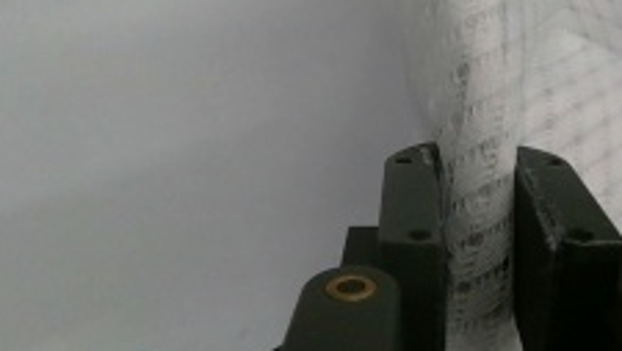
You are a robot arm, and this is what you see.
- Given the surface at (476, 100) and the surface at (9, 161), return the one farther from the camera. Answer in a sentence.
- Between the surface at (476, 100) and the surface at (9, 161), the more distant from the lens is the surface at (9, 161).
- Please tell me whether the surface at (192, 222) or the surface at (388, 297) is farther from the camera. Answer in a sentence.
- Seen from the camera, of the surface at (192, 222) and the surface at (388, 297) the further one is the surface at (192, 222).
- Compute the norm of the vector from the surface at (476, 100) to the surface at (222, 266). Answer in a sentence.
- The 3D distance between the surface at (476, 100) and the surface at (222, 266) comes to 8.6cm.
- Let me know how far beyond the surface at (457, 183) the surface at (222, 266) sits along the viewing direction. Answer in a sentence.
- The camera's distance to the surface at (222, 266) is greater than its distance to the surface at (457, 183) by 6.0cm.
